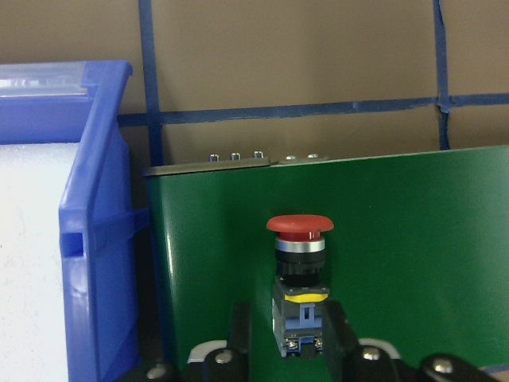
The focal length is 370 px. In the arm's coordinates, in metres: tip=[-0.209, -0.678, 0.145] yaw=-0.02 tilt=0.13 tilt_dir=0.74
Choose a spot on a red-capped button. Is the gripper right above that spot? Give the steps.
Red-capped button: pixel (294, 227)
Spot straight below the gripper: (266, 283)
Error right in the picture ≈ 0.014 m
Error up in the picture ≈ 0.036 m
Picture right, in the arm's axes = (cos(yaw), sin(yaw)) = (cos(-0.02), sin(-0.02)) = (1.000, -0.020)
Picture up, in the arm's axes = (-sin(yaw), cos(yaw)) = (0.020, 1.000)
Move = error right × picture right + error up × picture up = 0.014 × (1.000, -0.020) + 0.036 × (0.020, 1.000) = (0.015, 0.036) m
New position = tip + move = (-0.209, -0.678) + (0.015, 0.036) = (-0.194, -0.642) m
Length of the move = √(0.015² + 0.036²) = 0.039 m
Lined up (within 0.02 m)? 0.039 ≥ 0.02, so no
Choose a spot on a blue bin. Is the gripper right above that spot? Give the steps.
Blue bin: pixel (57, 111)
Spot straight below the gripper: (266, 283)
Error right in the picture ≈ -0.129 m
Error up in the picture ≈ 0.108 m
Picture right, in the arm's axes = (cos(yaw), sin(yaw)) = (cos(-0.02), sin(-0.02)) = (1.000, -0.020)
Picture up, in the arm's axes = (-sin(yaw), cos(yaw)) = (0.020, 1.000)
Move = error right × picture right + error up × picture up = -0.129 × (1.000, -0.020) + 0.108 × (0.020, 1.000) = (-0.127, 0.111) m
New position = tip + move = (-0.209, -0.678) + (-0.127, 0.111) = (-0.336, -0.567) m
Length of the move = √((-0.127)² + 0.111²) = 0.169 m
Lined up (within 0.02 m)? 0.169 ≥ 0.02, so no
